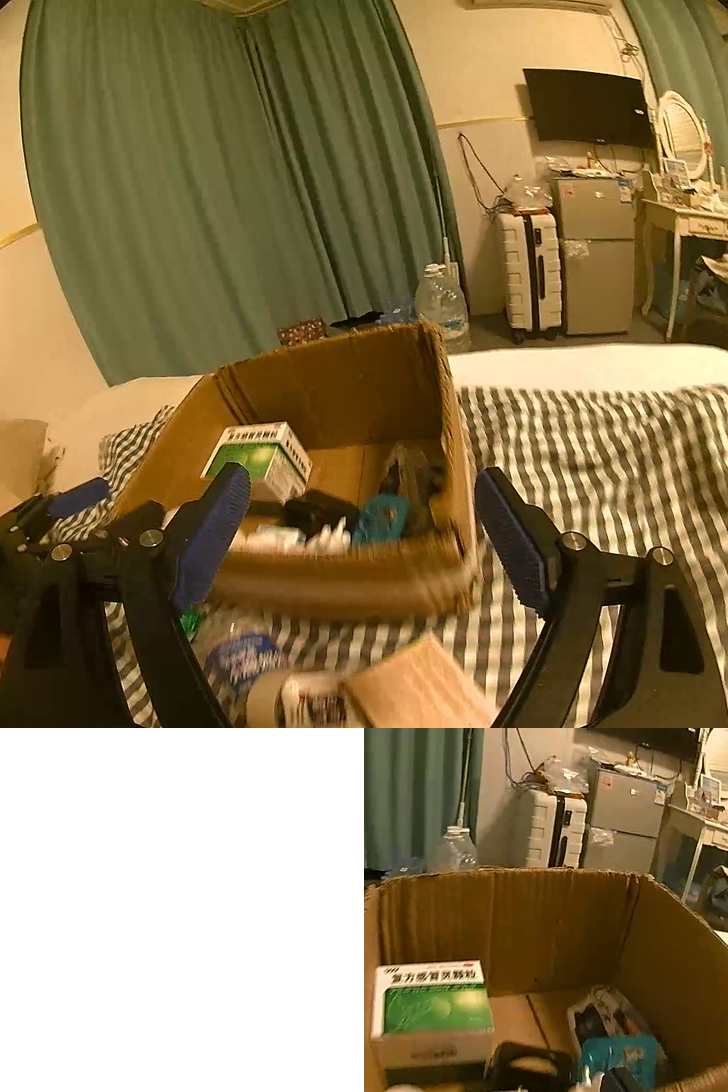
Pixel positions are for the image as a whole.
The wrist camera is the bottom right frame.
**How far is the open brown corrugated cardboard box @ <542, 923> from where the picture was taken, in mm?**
351

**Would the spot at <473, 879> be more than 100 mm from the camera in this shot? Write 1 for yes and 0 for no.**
1

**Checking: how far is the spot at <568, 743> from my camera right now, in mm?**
1886

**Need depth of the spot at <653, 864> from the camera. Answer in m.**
2.108

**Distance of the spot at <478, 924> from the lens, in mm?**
326

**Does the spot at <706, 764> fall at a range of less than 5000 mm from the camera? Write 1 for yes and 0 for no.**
1

